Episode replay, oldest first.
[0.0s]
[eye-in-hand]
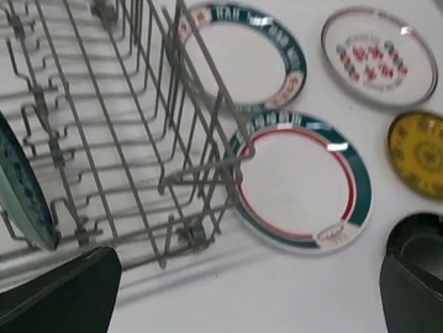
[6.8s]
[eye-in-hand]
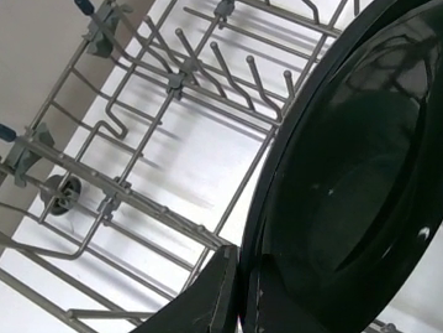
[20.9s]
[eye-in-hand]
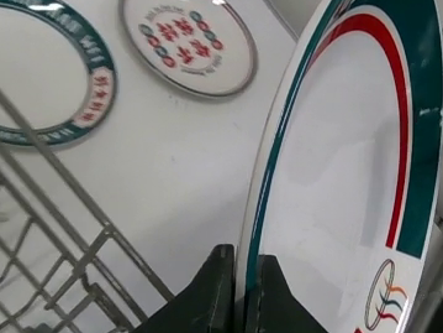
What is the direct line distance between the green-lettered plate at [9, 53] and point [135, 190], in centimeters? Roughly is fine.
19 centimeters
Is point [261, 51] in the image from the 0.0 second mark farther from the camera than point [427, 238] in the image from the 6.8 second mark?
yes
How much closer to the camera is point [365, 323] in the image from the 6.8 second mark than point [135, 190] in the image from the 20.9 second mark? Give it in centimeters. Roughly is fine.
32 centimeters
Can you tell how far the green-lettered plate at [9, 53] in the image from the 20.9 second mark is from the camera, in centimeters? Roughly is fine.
52 centimeters
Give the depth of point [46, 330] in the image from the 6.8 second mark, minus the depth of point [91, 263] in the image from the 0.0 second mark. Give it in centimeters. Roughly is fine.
27 centimeters
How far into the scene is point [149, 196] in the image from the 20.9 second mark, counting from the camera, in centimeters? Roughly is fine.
53 centimeters
